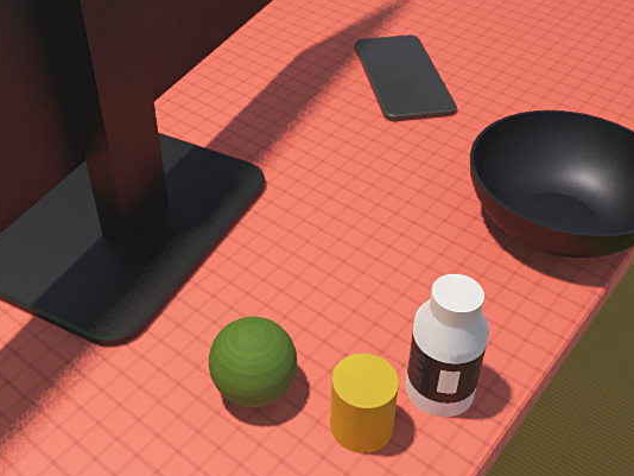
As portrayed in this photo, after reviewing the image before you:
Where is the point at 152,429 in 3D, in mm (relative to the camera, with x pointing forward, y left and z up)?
(505, 104, -121)

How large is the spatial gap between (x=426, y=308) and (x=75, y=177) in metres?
0.343

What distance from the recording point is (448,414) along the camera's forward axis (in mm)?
515

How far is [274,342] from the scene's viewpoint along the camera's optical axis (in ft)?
1.609

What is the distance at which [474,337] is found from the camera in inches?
18.62

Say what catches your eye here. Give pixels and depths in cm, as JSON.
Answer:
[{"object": "phone", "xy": [404, 78], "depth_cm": 79.1}, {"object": "cylinder", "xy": [363, 402], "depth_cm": 46.6}, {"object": "monitor", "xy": [18, 71], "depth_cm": 47.4}, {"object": "bowl", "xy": [572, 182], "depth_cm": 67.7}]

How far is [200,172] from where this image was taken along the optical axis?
2.218 feet

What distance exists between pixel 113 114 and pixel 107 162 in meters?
0.037

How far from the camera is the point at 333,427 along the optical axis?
1.639 ft

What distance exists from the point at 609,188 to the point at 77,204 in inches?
17.22

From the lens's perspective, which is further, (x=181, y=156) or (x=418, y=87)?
(x=418, y=87)

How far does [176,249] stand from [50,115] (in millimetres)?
146

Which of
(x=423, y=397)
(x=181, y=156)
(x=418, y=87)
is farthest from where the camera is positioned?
(x=418, y=87)

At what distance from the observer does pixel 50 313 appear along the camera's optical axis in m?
0.559

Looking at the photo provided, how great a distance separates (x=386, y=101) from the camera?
0.761 metres

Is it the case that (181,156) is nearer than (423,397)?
No

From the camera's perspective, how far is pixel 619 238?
0.564 meters

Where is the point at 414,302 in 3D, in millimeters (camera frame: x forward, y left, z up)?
(587, -71, -47)
